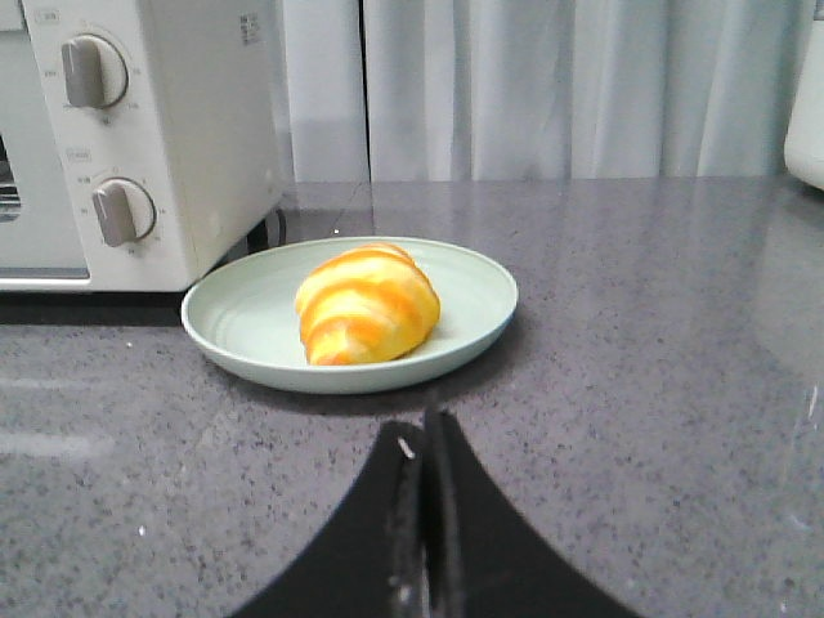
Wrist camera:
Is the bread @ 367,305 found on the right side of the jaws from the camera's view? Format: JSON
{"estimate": false}
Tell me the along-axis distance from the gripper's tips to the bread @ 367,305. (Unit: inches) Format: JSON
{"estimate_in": 8.2}
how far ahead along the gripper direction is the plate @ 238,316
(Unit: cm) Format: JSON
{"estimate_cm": 26.8}
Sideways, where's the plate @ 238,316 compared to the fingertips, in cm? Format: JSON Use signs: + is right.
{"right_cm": -11.1}
